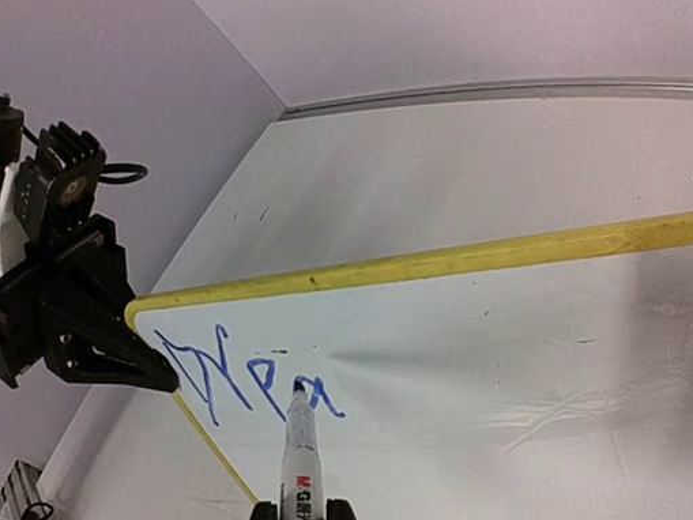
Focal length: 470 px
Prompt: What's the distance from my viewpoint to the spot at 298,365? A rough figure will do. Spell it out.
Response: One hundred sixty-five millimetres

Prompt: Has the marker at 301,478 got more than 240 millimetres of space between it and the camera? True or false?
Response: False

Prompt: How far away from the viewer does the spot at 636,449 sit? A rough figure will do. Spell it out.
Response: One hundred seventeen millimetres

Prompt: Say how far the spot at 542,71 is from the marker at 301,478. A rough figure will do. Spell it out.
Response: Five hundred twenty-five millimetres

